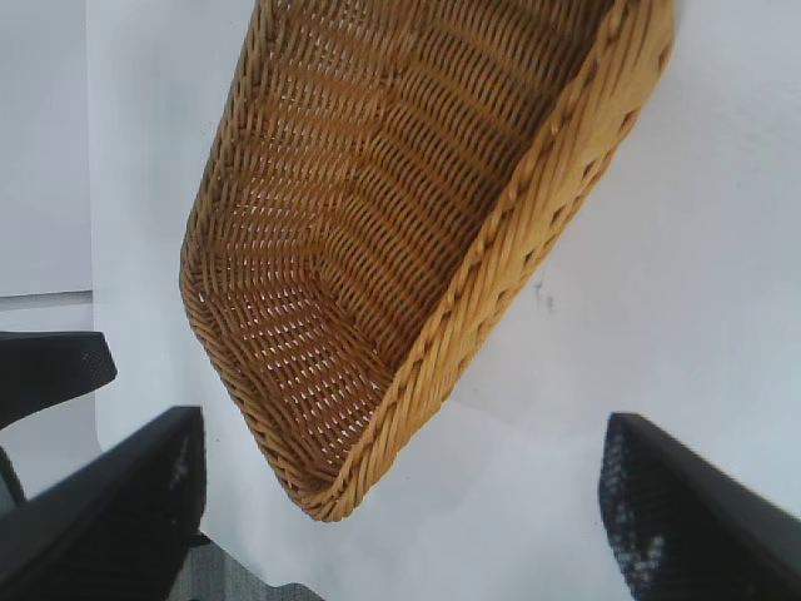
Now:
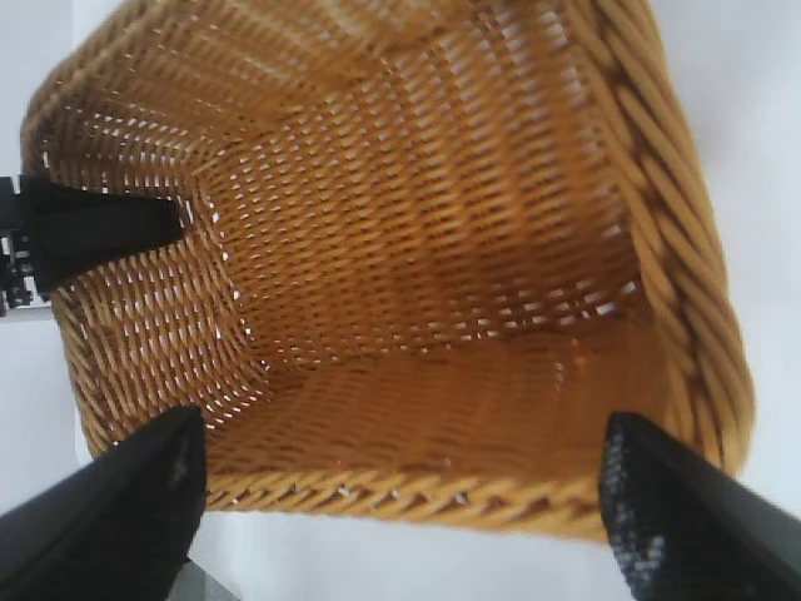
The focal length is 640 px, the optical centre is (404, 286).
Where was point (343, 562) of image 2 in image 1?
[360, 543]
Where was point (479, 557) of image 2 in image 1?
[496, 539]
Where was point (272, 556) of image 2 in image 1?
[290, 537]
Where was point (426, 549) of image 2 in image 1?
[442, 530]
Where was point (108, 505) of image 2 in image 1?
on the gripper
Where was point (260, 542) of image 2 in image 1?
[279, 523]
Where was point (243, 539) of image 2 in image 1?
[261, 519]
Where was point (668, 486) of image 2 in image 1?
on the gripper
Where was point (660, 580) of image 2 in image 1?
on the gripper
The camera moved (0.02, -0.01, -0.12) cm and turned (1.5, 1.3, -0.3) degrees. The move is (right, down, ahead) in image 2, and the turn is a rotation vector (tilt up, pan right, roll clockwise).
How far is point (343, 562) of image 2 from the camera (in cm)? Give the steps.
Match in image 1: (360, 543)
Lens distortion: small
With the camera's turn undone = (360, 543) rotated by (-1.5, -1.3, 0.3) degrees = (343, 563)
Shift in y = 563 - 562 = 1 px, too small to triangulate
Depth ≈ 39.5 cm
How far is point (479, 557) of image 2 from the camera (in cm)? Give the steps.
Match in image 1: (496, 539)
Lens distortion: small
With the camera's turn undone = (496, 539) rotated by (-1.5, -1.3, 0.3) degrees = (481, 558)
Shift in x = 481 - 479 = 2 px, too small to triangulate
Depth ≈ 31.9 cm
